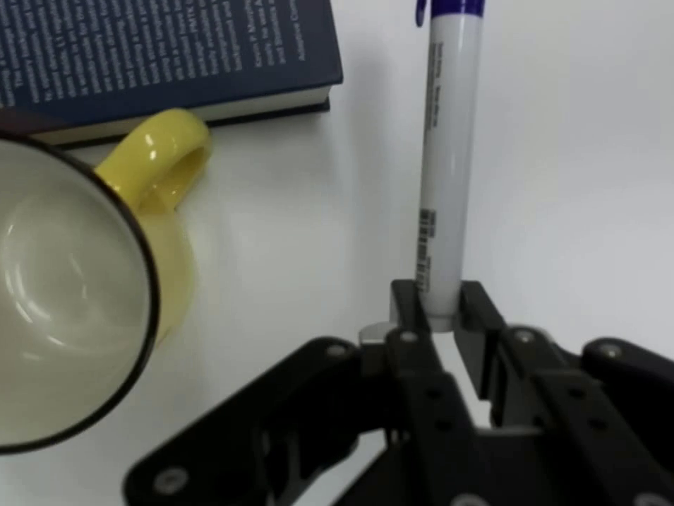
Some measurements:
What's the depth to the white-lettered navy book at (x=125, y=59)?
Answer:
18.6cm
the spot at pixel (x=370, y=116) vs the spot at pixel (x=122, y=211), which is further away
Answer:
the spot at pixel (x=370, y=116)
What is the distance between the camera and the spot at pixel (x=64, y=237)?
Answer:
22.8cm
